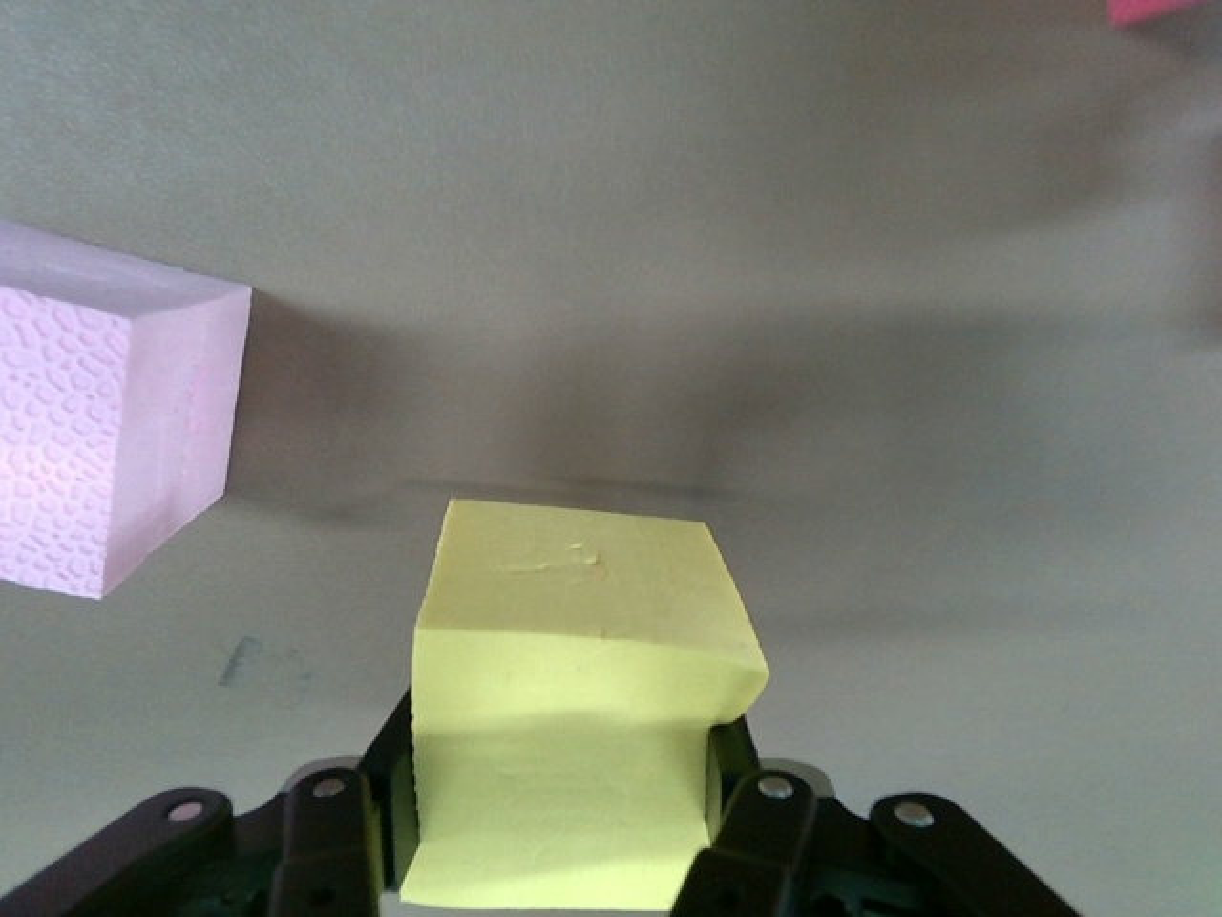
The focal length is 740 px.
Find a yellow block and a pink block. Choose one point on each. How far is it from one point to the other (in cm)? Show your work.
Yellow block: pixel (583, 648), depth ~ 12.0 cm
Pink block: pixel (121, 344), depth ~ 13.4 cm
Difference across the image ~ 9.9 cm
Depth difference = 13.4 - 12.0 = 1.4 cm
Distance = sqrt(difference across the image**2 + depth difference**2) = sqrt(9.9**2 + 1.4**2) = 10.0 cm
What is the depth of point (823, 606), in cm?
24.2
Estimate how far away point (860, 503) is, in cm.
23.1
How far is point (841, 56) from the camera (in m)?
0.189
